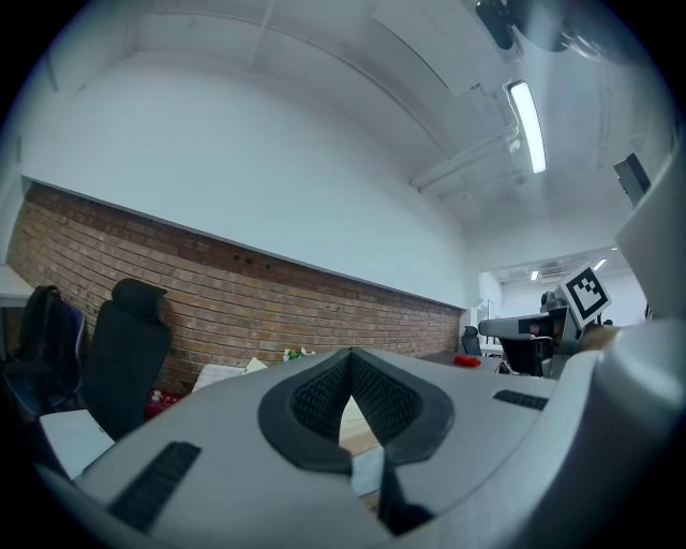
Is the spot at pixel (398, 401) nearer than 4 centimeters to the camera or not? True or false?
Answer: False
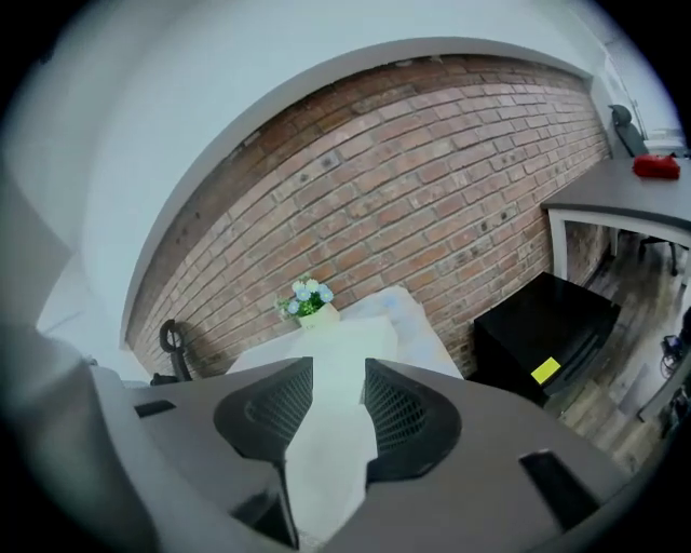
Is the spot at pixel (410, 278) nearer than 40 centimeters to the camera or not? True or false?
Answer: False
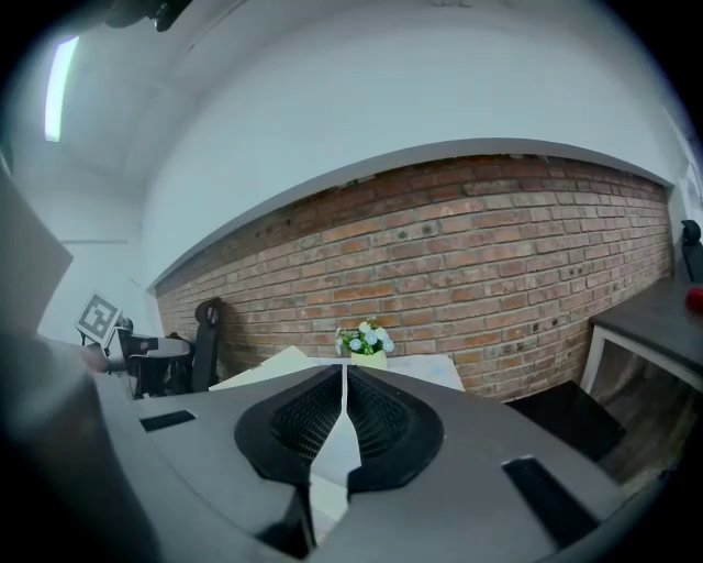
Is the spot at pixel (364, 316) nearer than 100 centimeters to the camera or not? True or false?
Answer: True
